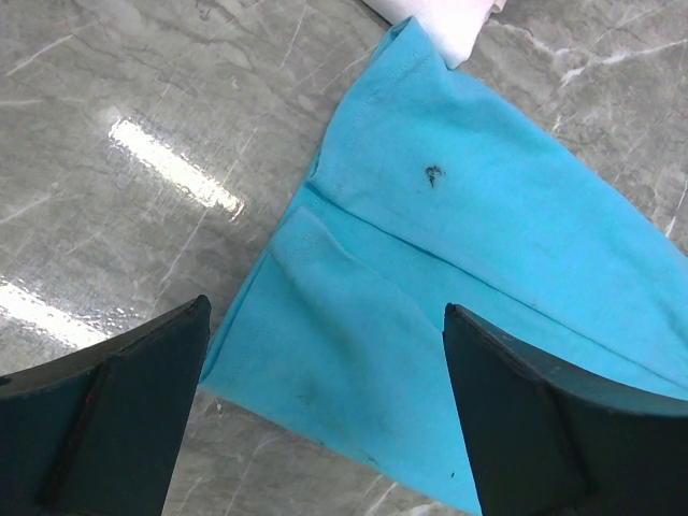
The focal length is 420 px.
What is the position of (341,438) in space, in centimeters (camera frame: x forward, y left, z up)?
(23.4, 0.1, -9.9)

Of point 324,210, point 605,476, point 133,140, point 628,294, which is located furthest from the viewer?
point 628,294

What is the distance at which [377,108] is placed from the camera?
0.22 meters

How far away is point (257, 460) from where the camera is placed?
220 mm

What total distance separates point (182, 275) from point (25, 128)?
0.09 m

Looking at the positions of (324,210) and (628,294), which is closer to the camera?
(324,210)

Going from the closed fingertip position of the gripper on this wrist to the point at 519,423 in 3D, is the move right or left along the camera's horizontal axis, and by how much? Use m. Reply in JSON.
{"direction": "right", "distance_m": 0.042}

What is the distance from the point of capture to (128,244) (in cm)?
19.3

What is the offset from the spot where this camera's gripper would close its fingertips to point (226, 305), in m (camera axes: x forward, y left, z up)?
(0.060, 0.052, -0.005)

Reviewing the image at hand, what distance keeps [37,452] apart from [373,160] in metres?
0.19

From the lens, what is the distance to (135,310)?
196 mm

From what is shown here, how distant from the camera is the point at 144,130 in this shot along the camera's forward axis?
0.19 meters

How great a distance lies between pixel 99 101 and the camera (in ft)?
0.61

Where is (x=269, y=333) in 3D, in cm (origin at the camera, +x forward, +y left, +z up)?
(21.4, 3.7, -3.7)

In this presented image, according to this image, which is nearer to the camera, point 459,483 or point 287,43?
point 287,43

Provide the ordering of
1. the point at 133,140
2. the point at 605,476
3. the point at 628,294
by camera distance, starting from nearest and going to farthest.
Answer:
the point at 605,476, the point at 133,140, the point at 628,294

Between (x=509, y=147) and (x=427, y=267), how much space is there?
87 millimetres

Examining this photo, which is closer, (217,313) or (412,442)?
(217,313)

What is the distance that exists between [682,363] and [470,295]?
20.8cm

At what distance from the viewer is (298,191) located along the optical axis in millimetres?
215

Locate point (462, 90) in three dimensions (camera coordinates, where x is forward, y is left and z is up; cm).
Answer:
(22.2, -6.4, 9.0)

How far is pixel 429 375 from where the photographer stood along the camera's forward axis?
24.8 centimetres

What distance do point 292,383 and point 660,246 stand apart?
276mm

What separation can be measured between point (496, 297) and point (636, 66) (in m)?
0.19

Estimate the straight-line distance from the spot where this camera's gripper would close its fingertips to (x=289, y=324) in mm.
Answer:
73

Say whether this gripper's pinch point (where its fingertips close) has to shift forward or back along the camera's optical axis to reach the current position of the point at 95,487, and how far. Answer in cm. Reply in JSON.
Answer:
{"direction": "back", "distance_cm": 6.7}

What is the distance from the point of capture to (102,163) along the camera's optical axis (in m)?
0.19
